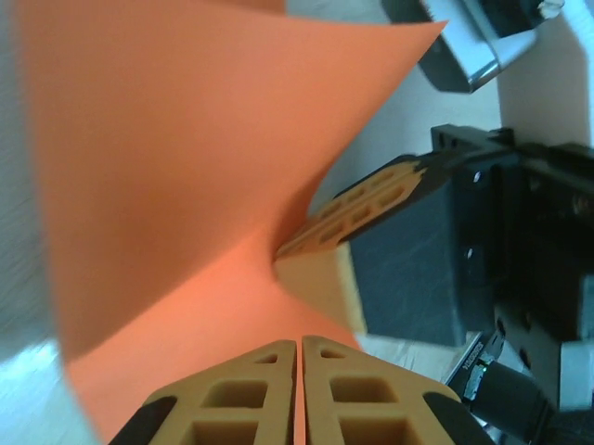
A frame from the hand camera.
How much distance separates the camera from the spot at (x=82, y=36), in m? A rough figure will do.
0.08 meters
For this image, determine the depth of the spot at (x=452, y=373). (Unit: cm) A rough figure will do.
37 centimeters
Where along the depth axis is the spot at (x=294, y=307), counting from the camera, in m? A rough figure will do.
0.16 meters
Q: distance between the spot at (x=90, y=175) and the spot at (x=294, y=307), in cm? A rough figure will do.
10 centimeters
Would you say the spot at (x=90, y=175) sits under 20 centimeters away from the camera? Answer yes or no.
Yes
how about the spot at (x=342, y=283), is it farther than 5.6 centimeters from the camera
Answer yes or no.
Yes
